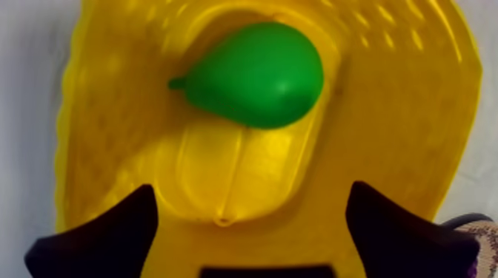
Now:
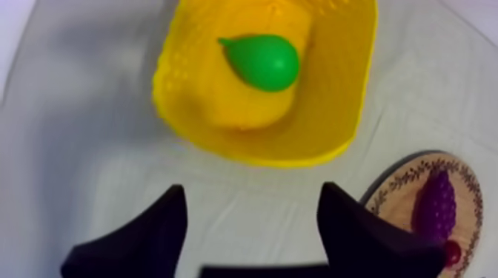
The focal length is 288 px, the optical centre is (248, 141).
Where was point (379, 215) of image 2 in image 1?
out of view
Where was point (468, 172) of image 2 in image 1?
[496, 231]
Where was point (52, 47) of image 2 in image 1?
out of view
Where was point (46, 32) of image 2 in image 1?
out of view
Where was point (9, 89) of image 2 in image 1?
out of view
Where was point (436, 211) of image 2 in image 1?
out of view
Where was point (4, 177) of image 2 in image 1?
out of view
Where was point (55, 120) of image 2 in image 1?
out of view
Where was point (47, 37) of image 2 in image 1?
out of view
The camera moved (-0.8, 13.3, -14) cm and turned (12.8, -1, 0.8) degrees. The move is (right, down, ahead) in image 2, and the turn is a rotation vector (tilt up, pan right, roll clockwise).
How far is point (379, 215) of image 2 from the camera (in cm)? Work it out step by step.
In image 1: out of view, so can't triangulate
Depth by eye ≈ 37.8 cm
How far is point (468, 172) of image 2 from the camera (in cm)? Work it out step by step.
In image 1: (496, 231)
Lens distortion: too large to triangulate
Depth by eye ≈ 38.3 cm
